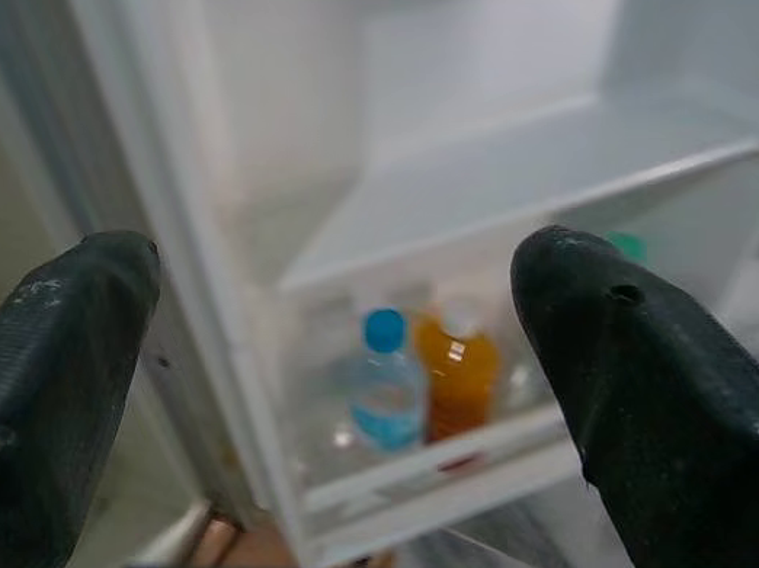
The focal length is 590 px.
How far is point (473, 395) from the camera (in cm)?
45.8
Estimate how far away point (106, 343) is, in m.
0.078
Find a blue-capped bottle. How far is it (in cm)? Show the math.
Pixel: (390, 382)
Edge pixels: (352, 380), (425, 380)
Span in the image = 425 - 352 = 73 px
True span ≈ 5.5 cm
Depth = focal length · true span / span in the image = 590 · 5.5 / 73 = 44.5 cm
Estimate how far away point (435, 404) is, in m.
0.469
